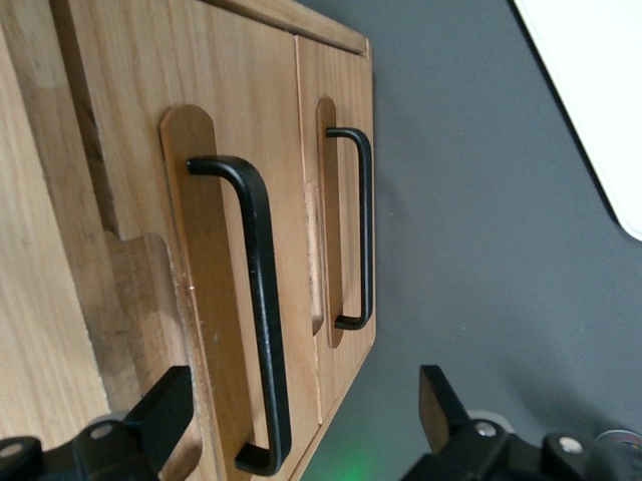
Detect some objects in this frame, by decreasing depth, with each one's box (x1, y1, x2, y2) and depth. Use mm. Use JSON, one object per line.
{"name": "white board", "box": [514, 0, 642, 241], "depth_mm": 316}
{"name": "wooden cabinet", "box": [0, 0, 375, 480], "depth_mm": 145}

